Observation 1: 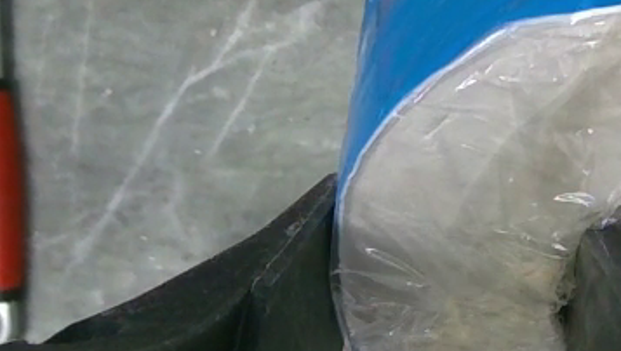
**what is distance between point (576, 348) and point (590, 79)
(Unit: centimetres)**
4.4 centimeters

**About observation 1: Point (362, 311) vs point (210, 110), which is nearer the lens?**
point (362, 311)

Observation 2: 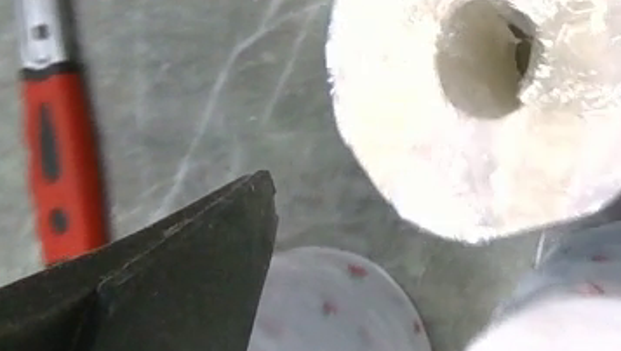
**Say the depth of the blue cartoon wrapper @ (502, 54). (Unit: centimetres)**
21.8 centimeters

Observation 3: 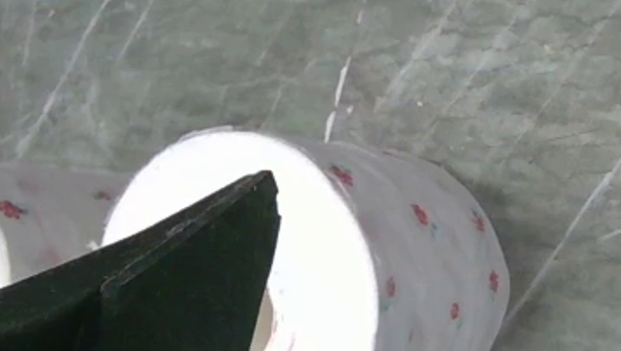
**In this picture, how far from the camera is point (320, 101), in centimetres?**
37.3 centimeters

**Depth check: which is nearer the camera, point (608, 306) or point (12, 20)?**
point (608, 306)

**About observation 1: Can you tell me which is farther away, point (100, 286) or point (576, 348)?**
point (100, 286)

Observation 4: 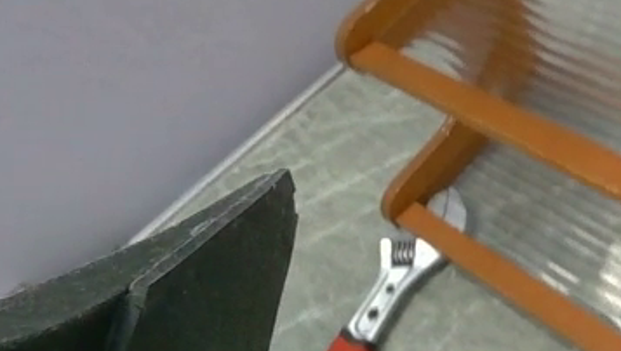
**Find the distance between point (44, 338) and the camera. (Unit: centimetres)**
8.0 centimeters

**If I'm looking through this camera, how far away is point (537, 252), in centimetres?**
51.1 centimeters

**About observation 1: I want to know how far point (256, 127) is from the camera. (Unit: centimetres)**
37.3 centimeters

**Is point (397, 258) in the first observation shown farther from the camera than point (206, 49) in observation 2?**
no

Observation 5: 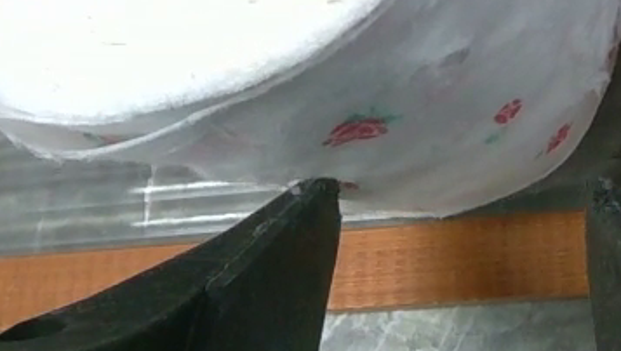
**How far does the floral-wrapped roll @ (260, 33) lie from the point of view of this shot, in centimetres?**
9.0 centimeters

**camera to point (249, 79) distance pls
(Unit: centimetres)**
9.0 centimeters

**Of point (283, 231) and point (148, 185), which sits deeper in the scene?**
point (148, 185)

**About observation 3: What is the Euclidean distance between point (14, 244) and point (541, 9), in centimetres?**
22.6 centimeters

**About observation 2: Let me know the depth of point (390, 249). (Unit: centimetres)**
35.5 centimeters

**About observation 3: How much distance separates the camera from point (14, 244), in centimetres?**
31.2 centimeters

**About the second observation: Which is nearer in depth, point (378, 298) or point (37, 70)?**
point (378, 298)

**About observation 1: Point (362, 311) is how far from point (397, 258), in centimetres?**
1.2 centimeters

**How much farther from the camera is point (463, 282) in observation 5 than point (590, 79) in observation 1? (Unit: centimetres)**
8.2 centimeters

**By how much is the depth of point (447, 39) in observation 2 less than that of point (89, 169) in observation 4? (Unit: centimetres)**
50.4 centimeters

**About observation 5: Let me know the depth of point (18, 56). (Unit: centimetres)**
10.1 centimeters

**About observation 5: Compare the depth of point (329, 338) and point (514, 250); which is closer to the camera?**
point (514, 250)

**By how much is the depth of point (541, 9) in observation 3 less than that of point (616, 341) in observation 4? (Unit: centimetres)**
11.2 centimeters

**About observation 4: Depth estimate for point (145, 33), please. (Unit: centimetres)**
68.2 centimeters

